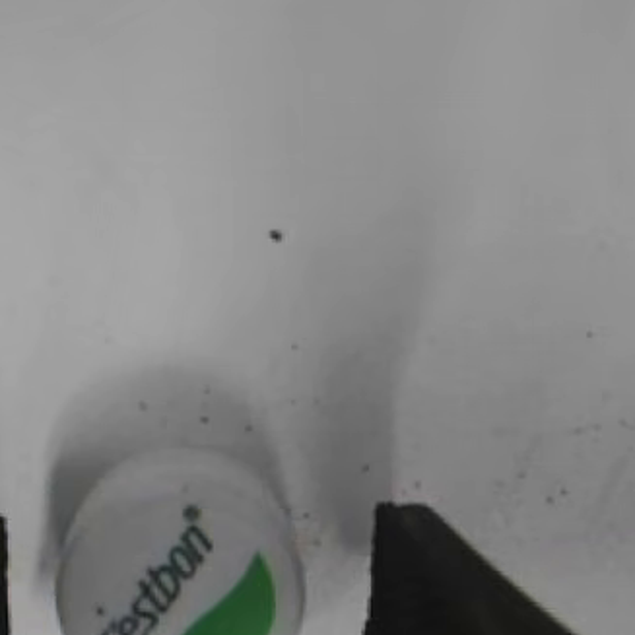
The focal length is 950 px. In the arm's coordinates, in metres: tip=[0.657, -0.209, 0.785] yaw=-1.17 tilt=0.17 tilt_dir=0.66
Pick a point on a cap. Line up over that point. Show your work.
Cap: at (183, 604)
Where the gripper would land: (193, 580)
Gap right in the picture ~ -0.001 m
Gap up in the picture ~ 0.002 m
Picture right, in the arm's axes = (cos(yaw), sin(yaw)) = (cos(-1.17), sin(-1.17)) = (0.390, -0.921)
Picture up, in the arm's axes = (-sin(yaw), cos(yaw)) = (0.921, 0.390)
Move = gap right * picture right + gap up * picture up = -0.001 * (0.390, -0.921) + 0.002 * (0.921, 0.390) = (0.001, 0.002) m
New position = tip + move = (0.657, -0.209) + (0.001, 0.002) = (0.658, -0.207) m
Length of the move = sqrt(0.001**2 + 0.002**2) = 0.002 m
Lined up before the move (within 0.02 m)? 0.002 < 0.02, so yes
